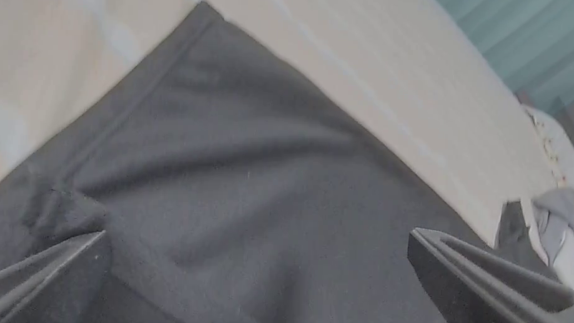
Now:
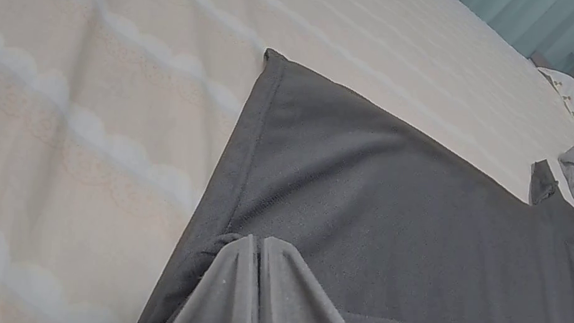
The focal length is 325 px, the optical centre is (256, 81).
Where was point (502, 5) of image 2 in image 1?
[500, 37]
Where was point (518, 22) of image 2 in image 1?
[512, 56]
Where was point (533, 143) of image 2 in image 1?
[508, 180]
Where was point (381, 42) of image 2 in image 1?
[355, 32]
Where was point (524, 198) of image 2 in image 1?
[489, 240]
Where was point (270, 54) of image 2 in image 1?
[201, 6]
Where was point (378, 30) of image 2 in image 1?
[356, 20]
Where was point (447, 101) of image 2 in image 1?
[420, 112]
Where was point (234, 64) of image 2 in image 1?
[151, 7]
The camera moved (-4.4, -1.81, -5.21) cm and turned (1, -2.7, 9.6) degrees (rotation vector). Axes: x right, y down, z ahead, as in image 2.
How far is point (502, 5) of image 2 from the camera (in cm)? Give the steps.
Match in image 1: (500, 37)
Lens distortion: too large to triangulate
Depth by eye ≈ 136.9 cm
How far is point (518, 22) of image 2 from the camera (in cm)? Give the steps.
Match in image 1: (512, 56)
Lens distortion: too large to triangulate
Depth by eye ≈ 137.8 cm
